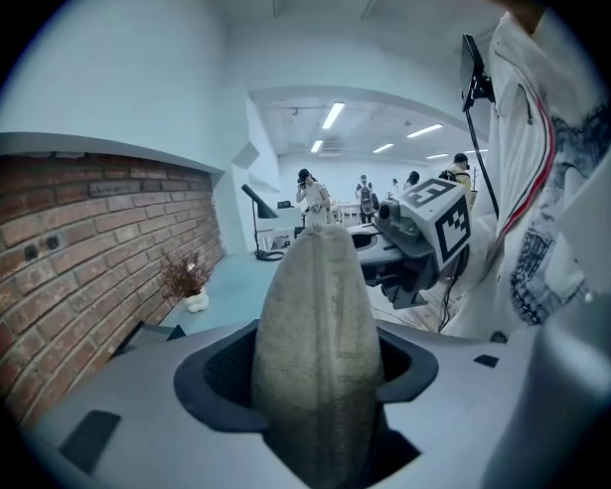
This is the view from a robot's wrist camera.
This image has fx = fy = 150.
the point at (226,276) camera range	81.9 cm
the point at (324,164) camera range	469.2 cm
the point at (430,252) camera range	11.2 cm
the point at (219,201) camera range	108.3 cm
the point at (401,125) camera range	290.2 cm
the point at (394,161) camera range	456.7 cm
